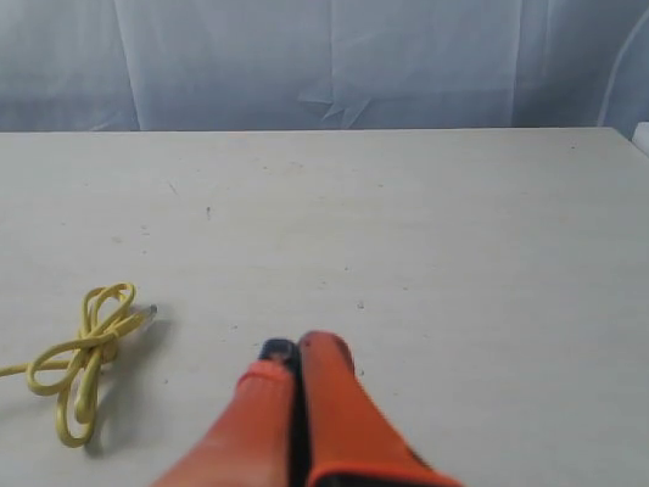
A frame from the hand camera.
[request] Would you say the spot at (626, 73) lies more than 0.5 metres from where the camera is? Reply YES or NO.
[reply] YES
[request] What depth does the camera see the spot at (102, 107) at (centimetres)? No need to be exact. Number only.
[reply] 75
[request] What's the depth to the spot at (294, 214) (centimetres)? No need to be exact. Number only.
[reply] 54
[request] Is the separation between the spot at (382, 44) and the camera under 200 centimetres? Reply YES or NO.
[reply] YES
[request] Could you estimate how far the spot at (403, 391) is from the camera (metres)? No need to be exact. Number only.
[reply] 0.37
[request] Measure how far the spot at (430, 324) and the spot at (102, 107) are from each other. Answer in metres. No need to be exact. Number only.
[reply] 0.54
